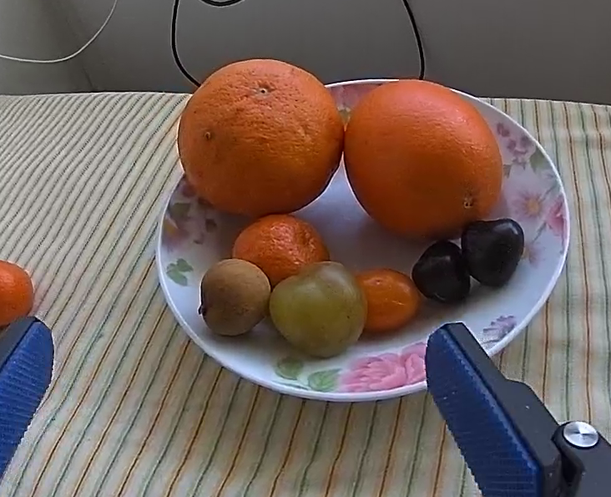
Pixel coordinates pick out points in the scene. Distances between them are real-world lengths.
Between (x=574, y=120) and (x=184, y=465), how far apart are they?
10.78 inches

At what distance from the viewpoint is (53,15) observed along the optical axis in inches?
21.02

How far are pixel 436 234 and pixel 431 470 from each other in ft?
0.30

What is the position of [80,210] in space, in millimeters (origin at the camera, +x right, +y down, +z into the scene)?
(-136, -22, 291)

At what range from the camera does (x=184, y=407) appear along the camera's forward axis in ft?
0.66

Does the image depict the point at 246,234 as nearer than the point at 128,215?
Yes

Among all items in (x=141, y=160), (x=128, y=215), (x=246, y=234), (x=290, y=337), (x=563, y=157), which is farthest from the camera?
(x=141, y=160)

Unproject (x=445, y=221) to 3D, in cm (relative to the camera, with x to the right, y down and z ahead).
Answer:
(5.4, -0.9, 19.4)

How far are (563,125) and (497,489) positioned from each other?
0.25 meters

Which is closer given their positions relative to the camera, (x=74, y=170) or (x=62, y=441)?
(x=62, y=441)

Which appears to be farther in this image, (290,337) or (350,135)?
(350,135)

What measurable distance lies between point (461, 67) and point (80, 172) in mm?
369

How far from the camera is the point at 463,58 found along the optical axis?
0.47m

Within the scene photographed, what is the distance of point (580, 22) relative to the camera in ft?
1.31

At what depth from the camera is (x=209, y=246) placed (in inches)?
8.99

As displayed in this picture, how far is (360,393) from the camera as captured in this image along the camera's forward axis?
0.529 ft

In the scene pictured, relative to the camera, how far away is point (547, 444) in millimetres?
75

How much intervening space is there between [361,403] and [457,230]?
0.251 feet

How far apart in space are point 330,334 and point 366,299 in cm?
1.8

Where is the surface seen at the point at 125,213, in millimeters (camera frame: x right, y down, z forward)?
(-103, -19, 282)

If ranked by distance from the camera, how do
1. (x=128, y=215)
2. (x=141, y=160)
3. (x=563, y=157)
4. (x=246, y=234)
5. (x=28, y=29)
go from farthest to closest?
1. (x=28, y=29)
2. (x=141, y=160)
3. (x=128, y=215)
4. (x=563, y=157)
5. (x=246, y=234)

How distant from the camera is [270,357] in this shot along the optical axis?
0.18 meters

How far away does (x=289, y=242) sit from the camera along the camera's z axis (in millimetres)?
199
